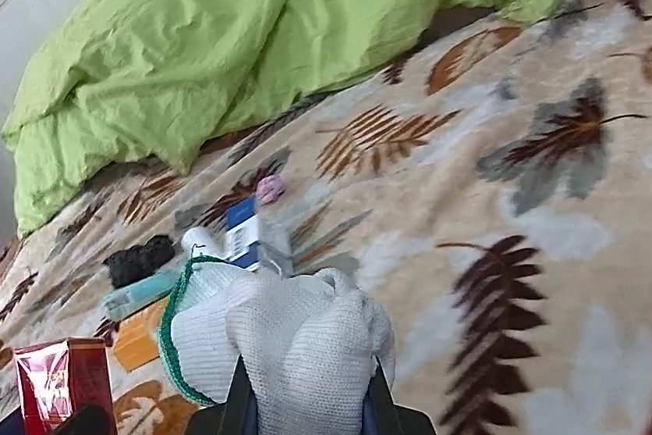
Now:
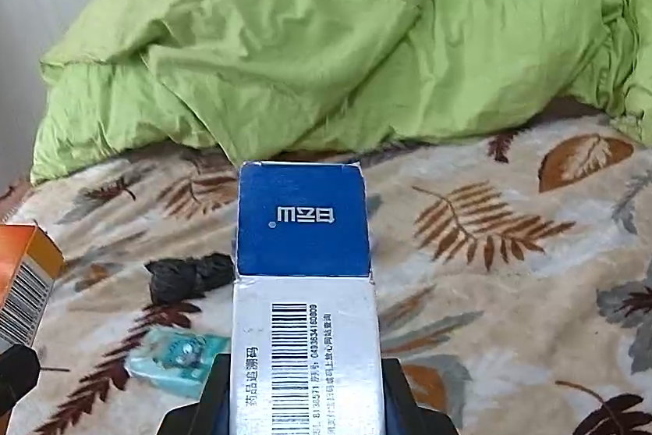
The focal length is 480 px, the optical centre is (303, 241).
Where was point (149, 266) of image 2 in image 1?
[106, 262]
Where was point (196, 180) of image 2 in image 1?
[144, 188]
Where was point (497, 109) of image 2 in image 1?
[382, 40]
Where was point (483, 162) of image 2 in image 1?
[379, 89]
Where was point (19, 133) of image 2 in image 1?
[0, 200]
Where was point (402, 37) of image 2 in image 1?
[283, 7]
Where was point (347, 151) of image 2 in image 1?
[264, 122]
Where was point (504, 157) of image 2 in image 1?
[398, 78]
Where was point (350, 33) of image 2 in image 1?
[236, 20]
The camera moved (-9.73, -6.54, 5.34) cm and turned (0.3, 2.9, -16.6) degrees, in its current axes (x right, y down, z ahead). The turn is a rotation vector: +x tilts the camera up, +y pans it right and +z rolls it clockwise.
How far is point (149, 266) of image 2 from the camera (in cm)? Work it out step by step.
In image 1: (106, 262)
Lens distortion: too large to triangulate
Estimated depth: about 43.8 cm
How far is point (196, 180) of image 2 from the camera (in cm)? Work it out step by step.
In image 1: (144, 188)
Lens distortion: too large to triangulate
Estimated depth: about 62.3 cm
